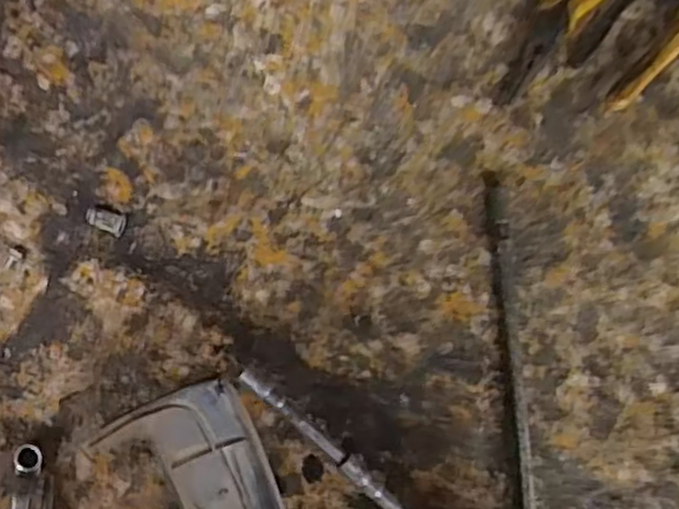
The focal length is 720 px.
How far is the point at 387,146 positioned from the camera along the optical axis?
20.29 inches

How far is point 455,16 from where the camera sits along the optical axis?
55.0 centimetres

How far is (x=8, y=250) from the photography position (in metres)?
0.437

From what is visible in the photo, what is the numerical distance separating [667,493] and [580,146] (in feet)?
0.799

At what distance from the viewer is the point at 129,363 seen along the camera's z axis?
436 mm

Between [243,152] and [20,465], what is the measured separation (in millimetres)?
246

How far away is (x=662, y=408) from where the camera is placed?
50.9 centimetres

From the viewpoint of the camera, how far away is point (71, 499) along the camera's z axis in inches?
15.88

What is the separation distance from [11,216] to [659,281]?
1.426ft

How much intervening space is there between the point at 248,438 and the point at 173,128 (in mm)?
211

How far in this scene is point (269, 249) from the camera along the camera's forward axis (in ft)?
1.577

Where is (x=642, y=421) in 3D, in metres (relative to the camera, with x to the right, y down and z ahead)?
(0.202, 0.117, 0.504)

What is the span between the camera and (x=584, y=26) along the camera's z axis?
0.569 metres

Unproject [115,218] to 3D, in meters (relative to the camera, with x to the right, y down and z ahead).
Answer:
(-0.144, -0.021, 0.454)

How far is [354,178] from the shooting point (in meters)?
0.504

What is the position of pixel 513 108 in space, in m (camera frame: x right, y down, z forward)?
(0.114, -0.093, 0.541)

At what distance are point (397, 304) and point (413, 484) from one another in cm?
11.9
